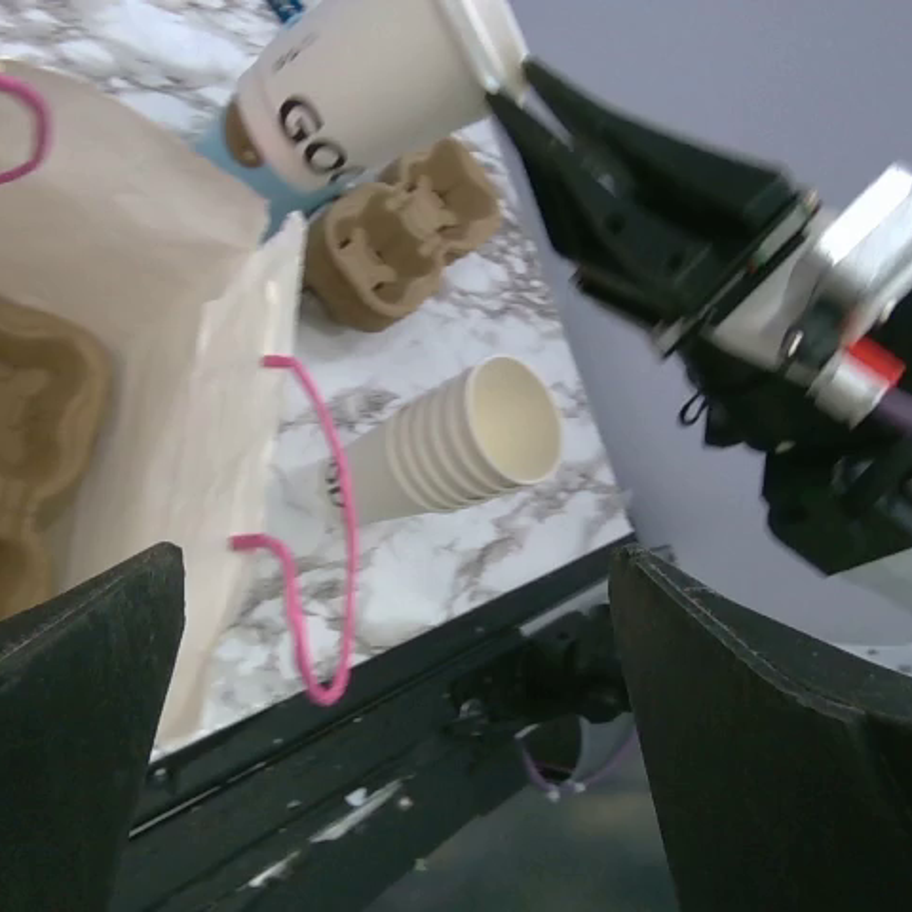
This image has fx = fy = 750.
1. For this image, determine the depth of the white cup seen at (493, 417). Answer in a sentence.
The white cup seen at (493, 417) has a depth from the camera of 51.0 centimeters.
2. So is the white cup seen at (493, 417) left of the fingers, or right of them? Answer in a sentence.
To reach the white cup seen at (493, 417), the hand has to go right.
